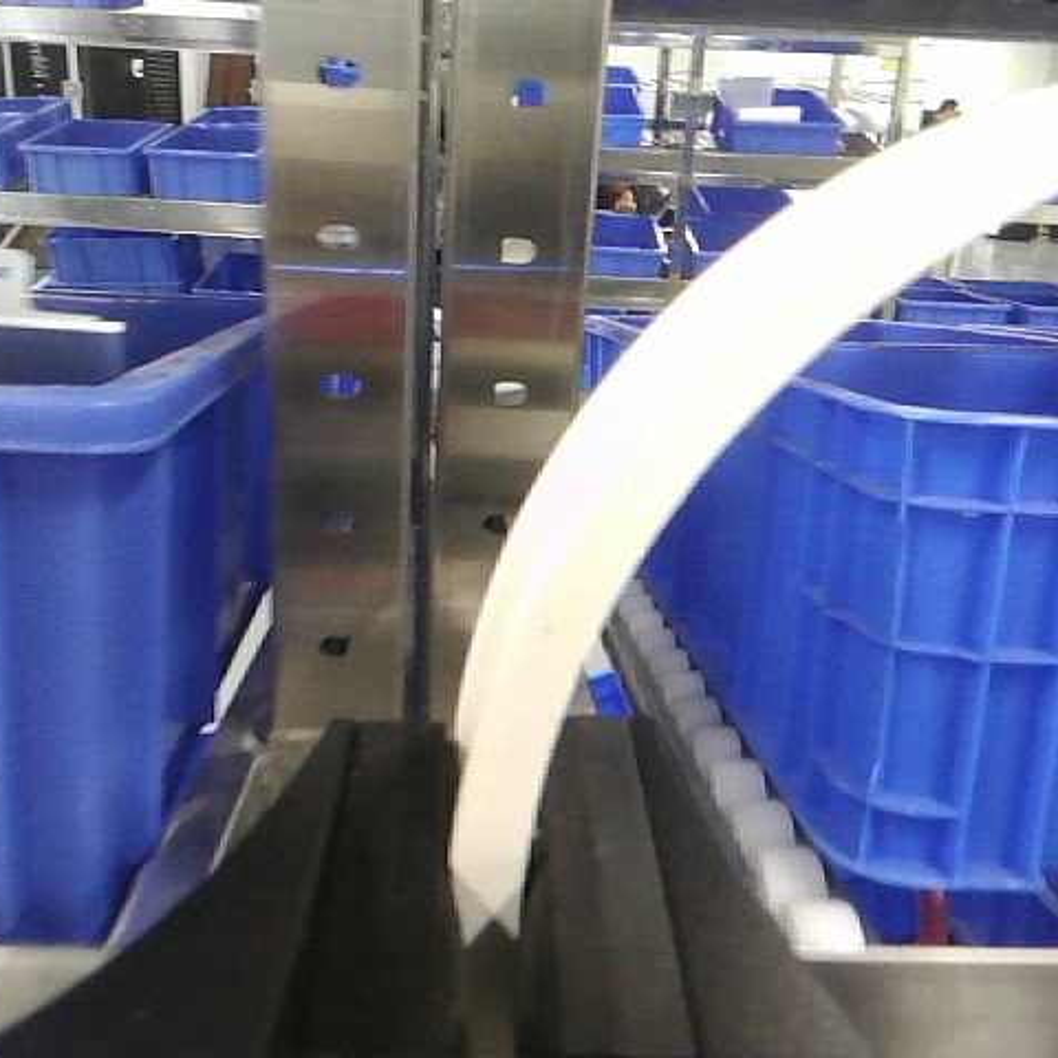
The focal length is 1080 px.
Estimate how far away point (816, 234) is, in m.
0.093
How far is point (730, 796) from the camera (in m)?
0.458
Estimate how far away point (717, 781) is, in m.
0.468
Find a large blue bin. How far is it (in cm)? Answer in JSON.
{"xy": [23, 560], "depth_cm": 29.3}
